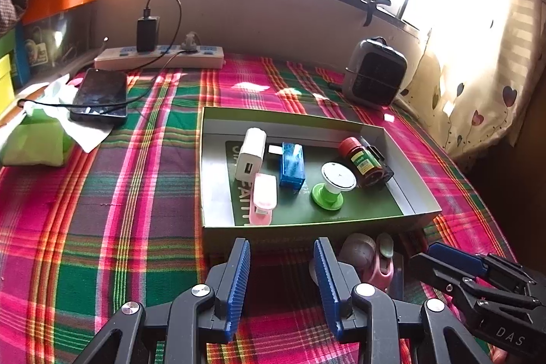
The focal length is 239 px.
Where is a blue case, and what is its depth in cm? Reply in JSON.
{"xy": [292, 165], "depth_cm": 23.0}
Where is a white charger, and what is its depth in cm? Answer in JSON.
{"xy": [250, 154], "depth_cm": 19.8}
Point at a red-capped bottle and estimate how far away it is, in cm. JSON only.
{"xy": [359, 156], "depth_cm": 25.2}
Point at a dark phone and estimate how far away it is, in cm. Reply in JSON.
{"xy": [100, 94], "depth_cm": 23.0}
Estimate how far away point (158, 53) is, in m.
0.350
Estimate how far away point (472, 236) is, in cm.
26.1
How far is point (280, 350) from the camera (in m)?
0.128
